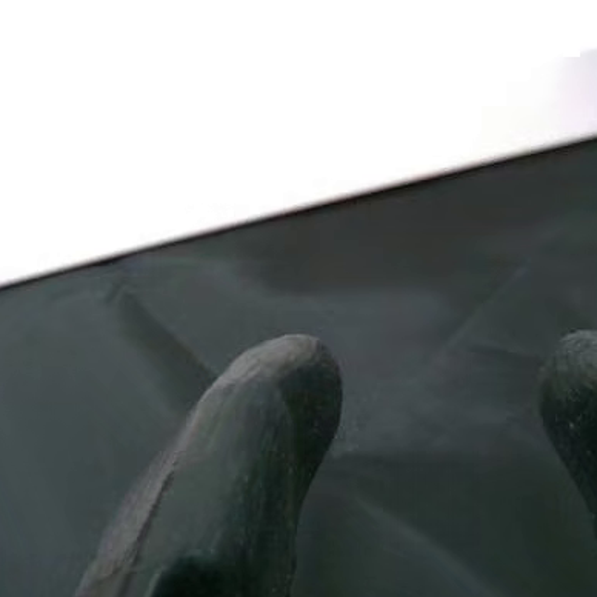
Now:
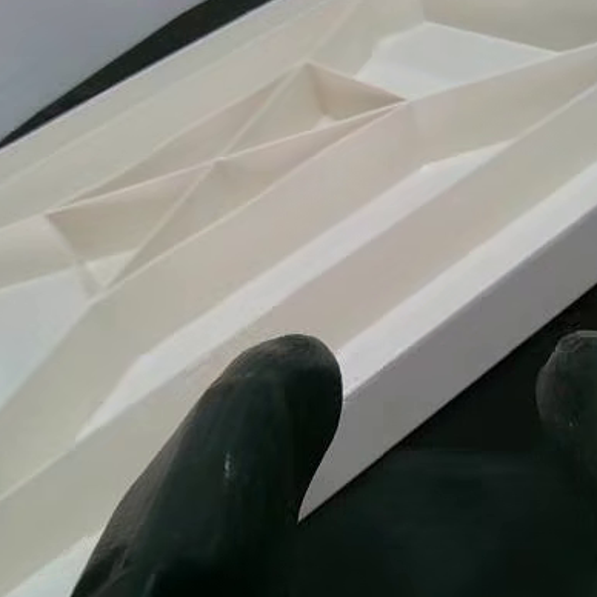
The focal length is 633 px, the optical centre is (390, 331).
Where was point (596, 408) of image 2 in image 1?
on the gripper
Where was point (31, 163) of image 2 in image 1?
out of view
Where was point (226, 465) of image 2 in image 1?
on the gripper
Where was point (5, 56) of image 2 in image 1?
out of view
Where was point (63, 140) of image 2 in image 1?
out of view
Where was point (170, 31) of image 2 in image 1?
out of view
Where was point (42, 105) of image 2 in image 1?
out of view
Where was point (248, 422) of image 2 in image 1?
on the gripper
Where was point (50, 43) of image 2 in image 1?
out of view
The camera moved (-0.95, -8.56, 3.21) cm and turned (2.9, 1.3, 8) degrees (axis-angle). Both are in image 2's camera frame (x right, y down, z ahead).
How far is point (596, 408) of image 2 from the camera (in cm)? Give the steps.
Match in image 1: it moves with the camera, so can't triangulate
Depth by eye ≈ 7.9 cm
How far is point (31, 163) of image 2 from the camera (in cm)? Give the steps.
Match in image 1: out of view, so can't triangulate
Depth by eye ≈ 29.7 cm
